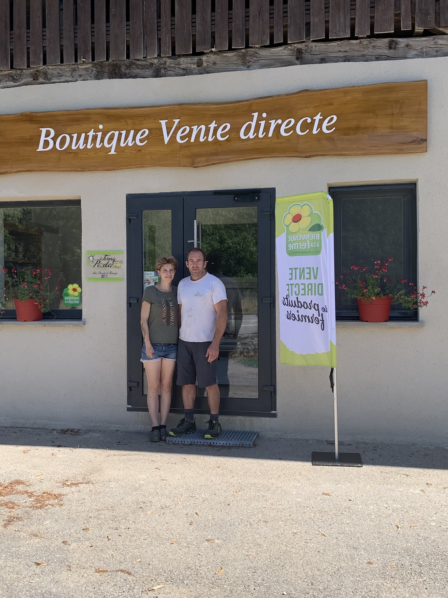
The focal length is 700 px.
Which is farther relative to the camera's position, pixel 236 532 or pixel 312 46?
pixel 312 46

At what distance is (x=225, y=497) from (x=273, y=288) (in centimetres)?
263

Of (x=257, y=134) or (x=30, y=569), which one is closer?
(x=30, y=569)

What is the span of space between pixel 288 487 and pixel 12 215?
15.2ft

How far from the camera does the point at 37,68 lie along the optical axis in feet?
25.9

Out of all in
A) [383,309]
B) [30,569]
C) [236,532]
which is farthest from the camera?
[383,309]

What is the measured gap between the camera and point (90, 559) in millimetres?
4024

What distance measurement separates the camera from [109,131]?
297 inches

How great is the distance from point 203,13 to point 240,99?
3.32 feet

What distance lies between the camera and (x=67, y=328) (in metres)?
7.69

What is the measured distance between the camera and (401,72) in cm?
713

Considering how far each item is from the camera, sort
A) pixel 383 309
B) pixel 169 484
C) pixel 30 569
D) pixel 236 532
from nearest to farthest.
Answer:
pixel 30 569
pixel 236 532
pixel 169 484
pixel 383 309

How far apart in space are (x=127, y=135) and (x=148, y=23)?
1.25 metres

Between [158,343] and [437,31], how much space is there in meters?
4.23

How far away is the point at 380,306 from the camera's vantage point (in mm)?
7018

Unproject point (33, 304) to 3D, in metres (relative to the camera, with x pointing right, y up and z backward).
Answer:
(-2.14, -0.07, -7.81)

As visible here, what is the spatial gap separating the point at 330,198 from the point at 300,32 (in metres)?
2.18

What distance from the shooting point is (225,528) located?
15.1 ft

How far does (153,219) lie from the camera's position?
755 centimetres

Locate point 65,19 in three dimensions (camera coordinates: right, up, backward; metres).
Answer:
(-1.77, 3.13, -7.78)

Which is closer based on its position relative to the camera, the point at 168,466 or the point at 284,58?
the point at 168,466

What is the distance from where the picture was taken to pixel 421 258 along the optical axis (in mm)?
7049

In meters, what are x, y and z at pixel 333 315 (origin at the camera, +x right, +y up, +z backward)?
(0.97, -0.14, -6.34)
